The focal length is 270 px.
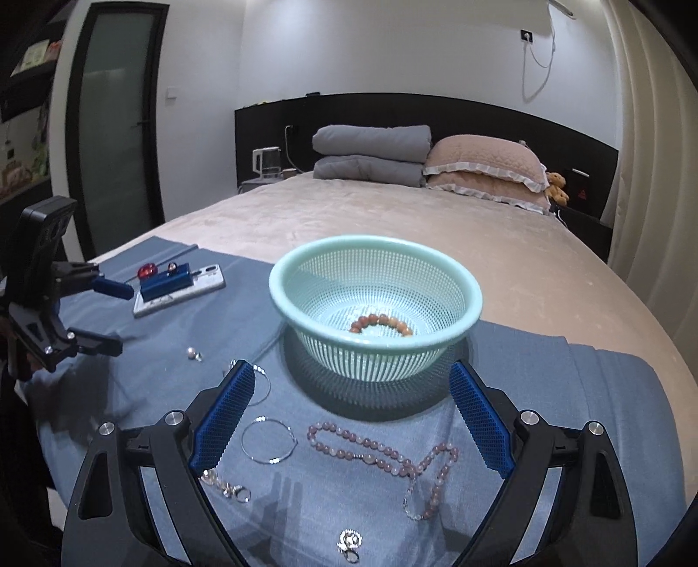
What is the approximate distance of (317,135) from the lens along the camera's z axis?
1.27m

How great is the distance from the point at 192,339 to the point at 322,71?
2.00 m

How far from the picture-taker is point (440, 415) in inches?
7.97

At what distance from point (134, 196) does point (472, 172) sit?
198.4 centimetres

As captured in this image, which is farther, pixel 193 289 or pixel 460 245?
pixel 460 245

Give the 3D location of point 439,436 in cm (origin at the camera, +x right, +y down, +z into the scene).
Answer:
(7.4, 11.8, 18.6)

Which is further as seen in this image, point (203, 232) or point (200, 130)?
point (200, 130)

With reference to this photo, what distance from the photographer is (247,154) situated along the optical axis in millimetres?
1911

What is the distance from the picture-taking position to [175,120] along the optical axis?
129.7 centimetres

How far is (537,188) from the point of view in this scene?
0.98 m

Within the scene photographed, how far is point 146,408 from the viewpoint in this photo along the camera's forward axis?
0.594 ft

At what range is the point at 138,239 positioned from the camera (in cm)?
59.0

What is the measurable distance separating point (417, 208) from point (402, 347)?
0.73m

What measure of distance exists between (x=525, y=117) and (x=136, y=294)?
6.343 feet

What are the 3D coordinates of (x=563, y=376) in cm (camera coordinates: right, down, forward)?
(23.8, 9.5, 21.4)

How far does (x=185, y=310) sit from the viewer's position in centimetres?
32.2

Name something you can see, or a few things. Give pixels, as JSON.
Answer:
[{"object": "silver hoop", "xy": [260, 388]}]

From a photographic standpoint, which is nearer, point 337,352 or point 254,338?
point 337,352
